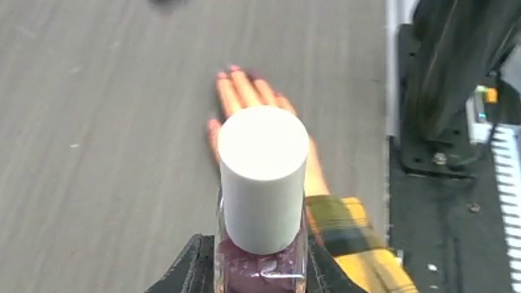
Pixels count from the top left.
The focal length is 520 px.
Operator: Edge to edge, how wide is the white cap at (263, 142)? (Unit: centimetres) Return JSON.
Robot: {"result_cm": 1.4}
